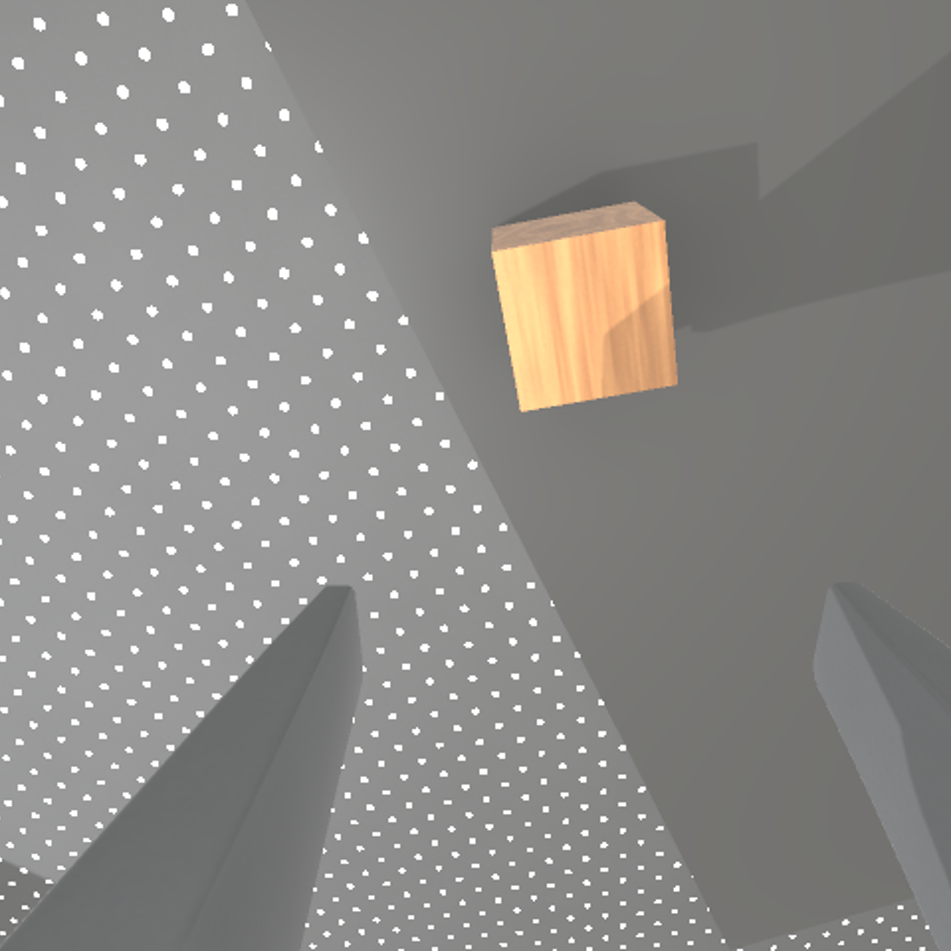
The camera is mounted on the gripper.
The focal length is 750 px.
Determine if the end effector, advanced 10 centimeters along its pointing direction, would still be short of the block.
Nope
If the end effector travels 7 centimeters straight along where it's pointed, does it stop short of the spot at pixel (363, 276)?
Yep
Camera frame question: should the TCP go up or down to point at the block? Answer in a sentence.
In my own camera frame, to point at the block I have to go up.
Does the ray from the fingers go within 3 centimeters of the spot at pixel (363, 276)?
Nope
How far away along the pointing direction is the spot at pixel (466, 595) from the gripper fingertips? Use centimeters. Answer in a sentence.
Depth-wise, along the approach, the spot at pixel (466, 595) lies in front of the fingers by 8.8 centimeters.
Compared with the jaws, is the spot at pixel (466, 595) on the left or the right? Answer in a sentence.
To line up with the spot at pixel (466, 595), the gripper must shift left.
